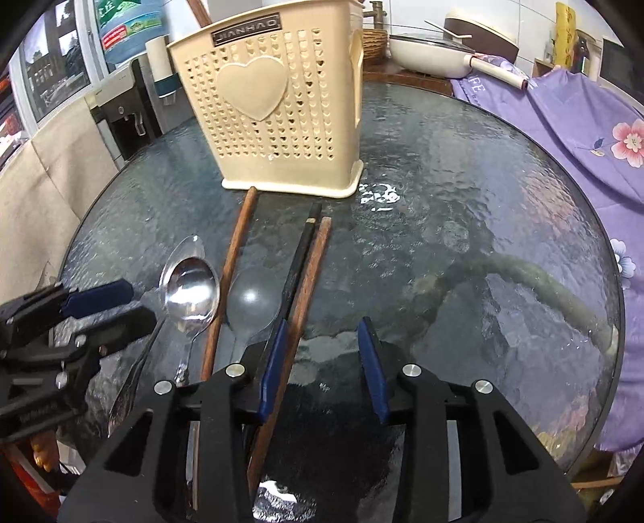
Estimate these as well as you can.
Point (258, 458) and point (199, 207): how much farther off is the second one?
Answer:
The range offset of point (199, 207) beyond point (258, 458) is 12.7 centimetres.
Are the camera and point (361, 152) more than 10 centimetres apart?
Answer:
Yes
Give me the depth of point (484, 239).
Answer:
The camera is separated from point (484, 239) by 16.3 centimetres.
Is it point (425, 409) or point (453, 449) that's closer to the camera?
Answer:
For point (425, 409) versus point (453, 449), closer to the camera is point (425, 409).
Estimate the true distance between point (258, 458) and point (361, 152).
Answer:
The segment joining point (258, 458) and point (361, 152) has a length of 27.7 centimetres.
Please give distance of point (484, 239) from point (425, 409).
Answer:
In the real scene, point (484, 239) and point (425, 409) are separated by 15.5 centimetres, point to point.
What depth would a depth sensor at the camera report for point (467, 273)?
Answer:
The distance from the camera to point (467, 273) comes out to 14.8 centimetres.
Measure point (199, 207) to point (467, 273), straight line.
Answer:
Taking depth into account, point (199, 207) and point (467, 273) are 23.7 centimetres apart.
